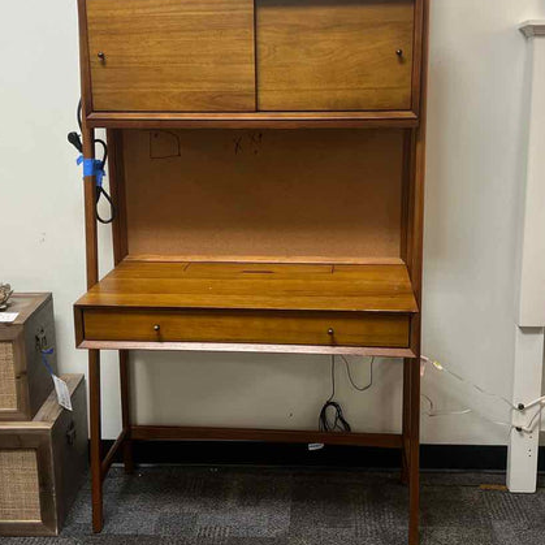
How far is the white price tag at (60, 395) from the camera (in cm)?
205.3
